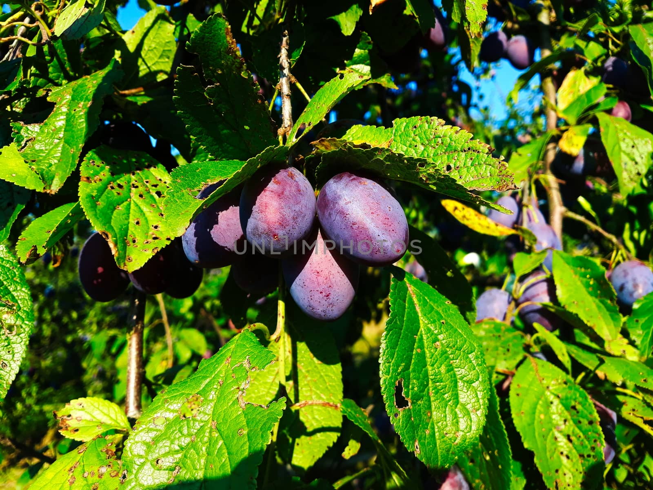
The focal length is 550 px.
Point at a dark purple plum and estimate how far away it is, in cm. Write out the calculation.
Location: (362, 219)
Opposite edges: (326, 182), (400, 257)
Span in the image = sqrt((400 - 326)^2 + (257 - 182)^2) = 105 px
True span: about 3.8 cm
Depth = focal length * true span / span in the image = 550 * 3.8 / 105 = 19.9 cm
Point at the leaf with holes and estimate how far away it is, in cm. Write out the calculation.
Location: (432, 374)
Opposite edges: (412, 276), (449, 466)
Span in the image = sqrt((449 - 412)^2 + (466 - 276)^2) = 194 px
True span: about 7.8 cm
Depth = focal length * true span / span in the image = 550 * 7.8 / 194 = 22.1 cm
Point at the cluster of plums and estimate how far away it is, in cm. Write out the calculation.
Location: (299, 235)
Opposite edges: (181, 237), (407, 235)
Span in the image = sqrt((407 - 181)^2 + (237 - 235)^2) = 226 px
True span: about 8.5 cm
Depth = focal length * true span / span in the image = 550 * 8.5 / 226 = 20.7 cm
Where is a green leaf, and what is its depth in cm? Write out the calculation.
Location: (393, 170)
Opposite edges: (311, 156), (503, 209)
Span in the image = sqrt((503 - 311)^2 + (209 - 156)^2) = 199 px
True span: about 7.1 cm
Depth = focal length * true span / span in the image = 550 * 7.1 / 199 = 19.6 cm
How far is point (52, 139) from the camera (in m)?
0.224
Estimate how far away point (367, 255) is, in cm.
20.3
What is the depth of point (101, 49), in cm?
28.7
